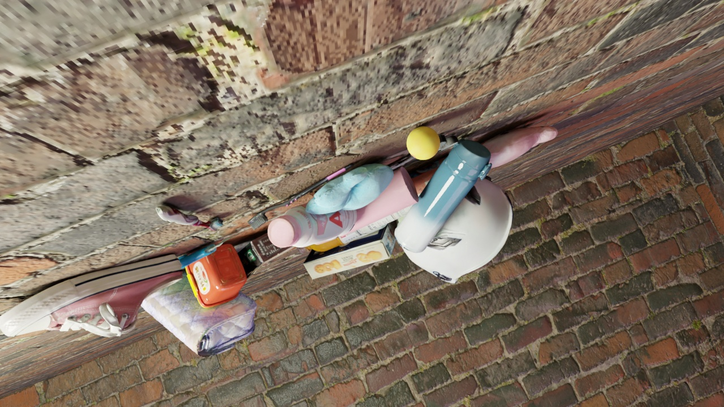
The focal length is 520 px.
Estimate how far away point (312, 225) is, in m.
0.717
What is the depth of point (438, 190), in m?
0.822
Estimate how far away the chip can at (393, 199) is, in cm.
93.8
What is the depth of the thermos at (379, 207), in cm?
87.9
